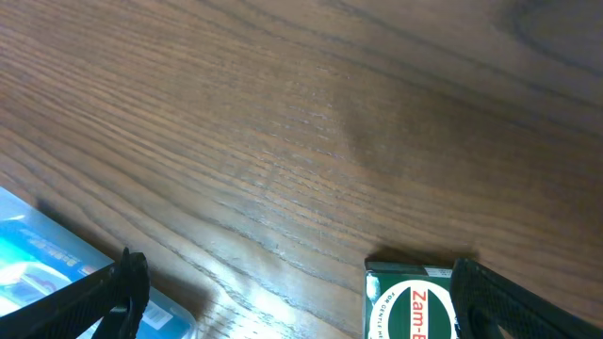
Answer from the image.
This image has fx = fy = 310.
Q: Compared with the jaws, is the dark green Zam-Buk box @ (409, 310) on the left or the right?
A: right
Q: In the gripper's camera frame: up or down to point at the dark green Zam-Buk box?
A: down
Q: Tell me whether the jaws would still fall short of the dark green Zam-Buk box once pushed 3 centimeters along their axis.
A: yes
